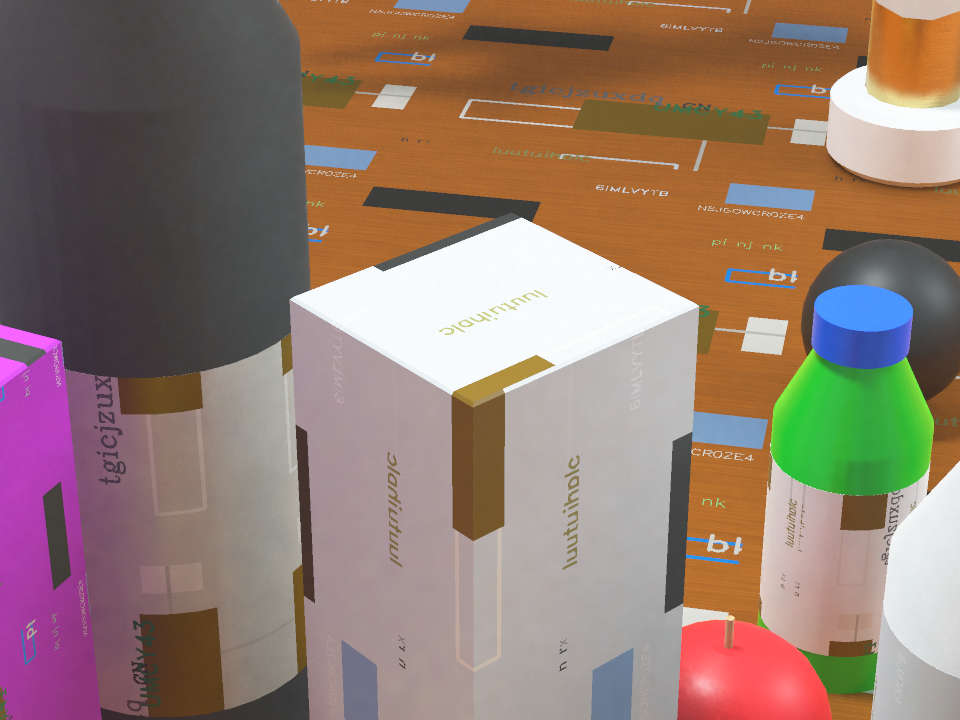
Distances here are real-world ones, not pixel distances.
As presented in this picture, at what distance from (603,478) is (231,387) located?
113 millimetres

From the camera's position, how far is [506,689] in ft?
1.878

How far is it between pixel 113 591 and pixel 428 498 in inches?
5.31

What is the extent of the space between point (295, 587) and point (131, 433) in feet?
0.265

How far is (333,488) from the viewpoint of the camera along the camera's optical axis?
1.913 ft

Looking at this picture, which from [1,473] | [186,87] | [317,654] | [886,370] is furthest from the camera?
[886,370]

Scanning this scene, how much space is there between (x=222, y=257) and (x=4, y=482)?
100 millimetres

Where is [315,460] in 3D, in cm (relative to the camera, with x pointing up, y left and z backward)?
(-2.6, 4.3, -58.5)

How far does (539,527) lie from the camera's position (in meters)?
0.556

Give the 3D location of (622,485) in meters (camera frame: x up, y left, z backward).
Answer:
(-0.032, -0.036, -0.572)

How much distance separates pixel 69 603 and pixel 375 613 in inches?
3.12

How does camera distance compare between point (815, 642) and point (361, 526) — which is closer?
point (361, 526)

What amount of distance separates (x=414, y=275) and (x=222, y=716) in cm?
16.6

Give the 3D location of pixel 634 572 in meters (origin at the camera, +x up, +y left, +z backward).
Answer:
(-0.055, -0.040, -0.590)

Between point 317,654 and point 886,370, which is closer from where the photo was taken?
point 317,654

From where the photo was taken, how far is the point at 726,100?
1.162 m

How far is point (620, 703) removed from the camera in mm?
609

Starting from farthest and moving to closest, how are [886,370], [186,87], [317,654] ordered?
[886,370] → [317,654] → [186,87]

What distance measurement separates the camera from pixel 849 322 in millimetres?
687

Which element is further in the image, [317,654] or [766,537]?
[766,537]

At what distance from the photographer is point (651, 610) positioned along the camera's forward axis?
1.975 feet

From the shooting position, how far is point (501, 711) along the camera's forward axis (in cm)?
57.4

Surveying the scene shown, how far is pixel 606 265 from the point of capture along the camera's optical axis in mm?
583
